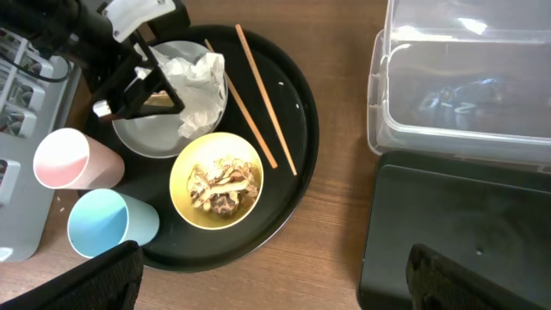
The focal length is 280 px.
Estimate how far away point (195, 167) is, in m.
0.38
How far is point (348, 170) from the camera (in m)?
0.37
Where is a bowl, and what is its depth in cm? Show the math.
Location: (217, 145)
Edge pixels: (216, 133), (216, 229)
Apparent size = 229 − 133 = 96 px
Real size ≈ 11.9 cm
Distance = focal length × real size ÷ apparent size = 280 × 11.9 ÷ 96 = 34.7 cm
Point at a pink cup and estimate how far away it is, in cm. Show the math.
Location: (75, 164)
Edge pixels: (79, 132), (79, 189)
Apparent size = 189 − 132 = 57 px
Real size ≈ 7.1 cm
Distance = focal length × real size ÷ apparent size = 280 × 7.1 ÷ 57 = 34.9 cm
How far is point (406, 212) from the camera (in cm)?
34.0
